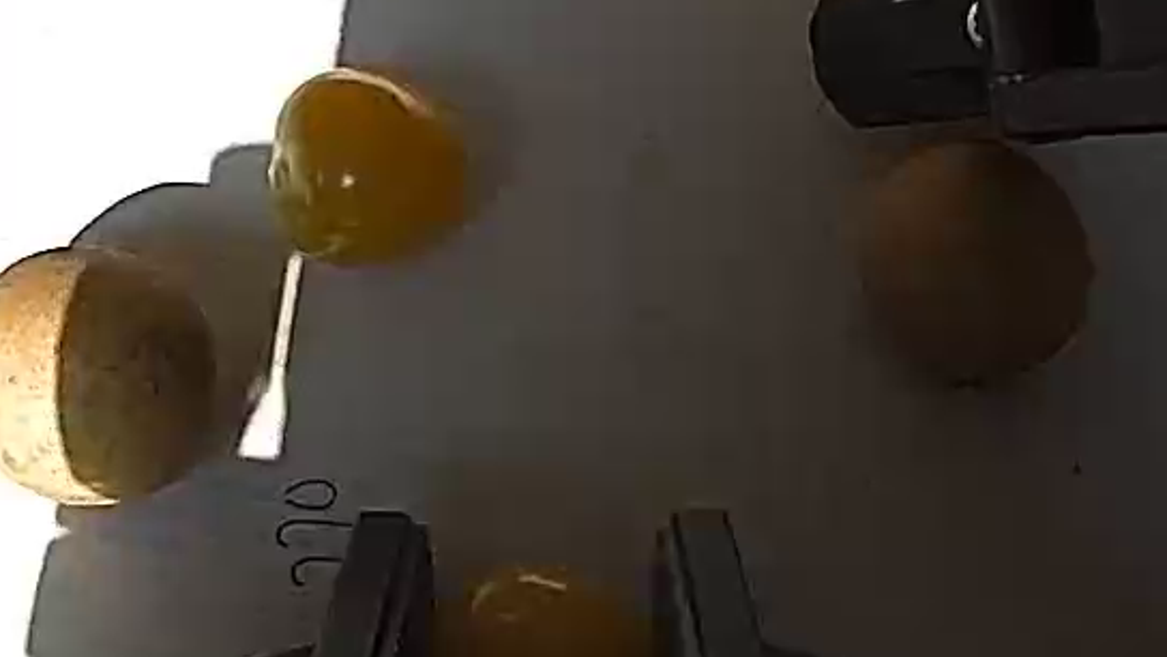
Which side of the brownish fruit at [979, 260] would you tap to send it toward the middle of the picture, left or right? Return JSON. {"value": "right"}
In Hebrew reading order, which of the brownish fruit at [979, 260] or the yellow fruit at [372, 172] would be read first? Return JSON. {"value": "the brownish fruit"}
